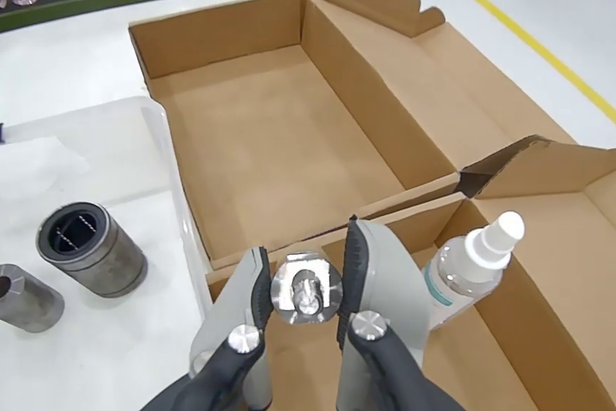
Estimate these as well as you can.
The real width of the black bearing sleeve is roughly 52 mm.
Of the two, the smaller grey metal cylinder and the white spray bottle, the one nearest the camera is the white spray bottle.
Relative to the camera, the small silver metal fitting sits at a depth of 111 mm.
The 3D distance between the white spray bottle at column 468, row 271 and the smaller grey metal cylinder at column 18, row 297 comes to 300 mm.
